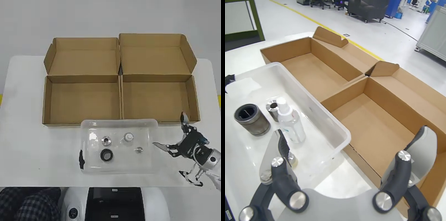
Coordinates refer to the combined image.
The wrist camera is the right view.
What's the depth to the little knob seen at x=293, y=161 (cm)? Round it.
25 cm, roughly.
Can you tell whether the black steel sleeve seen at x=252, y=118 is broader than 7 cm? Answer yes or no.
no
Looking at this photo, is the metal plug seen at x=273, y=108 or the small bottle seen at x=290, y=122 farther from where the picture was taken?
Farther: the metal plug
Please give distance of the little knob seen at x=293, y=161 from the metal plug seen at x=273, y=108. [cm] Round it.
The distance is about 14 cm.
